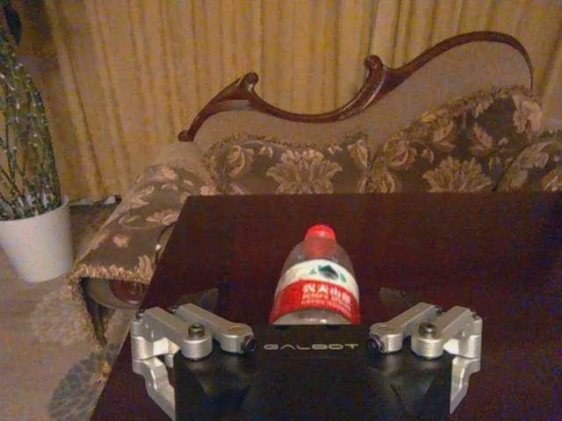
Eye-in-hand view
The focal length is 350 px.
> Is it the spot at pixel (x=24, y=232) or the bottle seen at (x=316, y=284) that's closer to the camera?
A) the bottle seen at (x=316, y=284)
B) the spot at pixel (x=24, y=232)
A)
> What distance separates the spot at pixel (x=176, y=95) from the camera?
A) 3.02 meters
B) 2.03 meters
B)
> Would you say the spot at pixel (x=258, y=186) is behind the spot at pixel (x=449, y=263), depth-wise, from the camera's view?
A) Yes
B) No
A)
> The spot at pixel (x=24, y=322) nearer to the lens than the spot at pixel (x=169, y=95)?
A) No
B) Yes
B)
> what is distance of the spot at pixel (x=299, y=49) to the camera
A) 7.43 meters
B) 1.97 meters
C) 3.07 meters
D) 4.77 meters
B)
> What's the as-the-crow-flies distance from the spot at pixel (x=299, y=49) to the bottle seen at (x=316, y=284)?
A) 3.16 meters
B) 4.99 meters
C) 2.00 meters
C)
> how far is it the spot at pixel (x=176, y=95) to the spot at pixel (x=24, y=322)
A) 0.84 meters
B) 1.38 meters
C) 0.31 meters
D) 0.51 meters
B)
